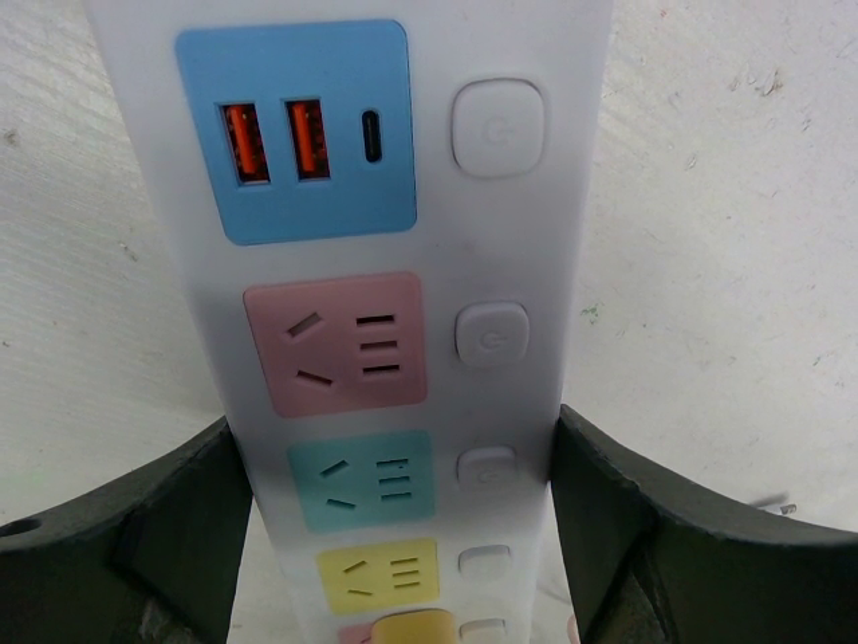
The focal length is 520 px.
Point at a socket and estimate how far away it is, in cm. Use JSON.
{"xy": [338, 341], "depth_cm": 10.5}
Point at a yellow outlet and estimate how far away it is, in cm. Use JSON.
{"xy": [382, 576], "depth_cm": 15.0}
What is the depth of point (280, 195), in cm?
8.8
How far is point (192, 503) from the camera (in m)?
0.100
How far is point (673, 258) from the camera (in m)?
0.140
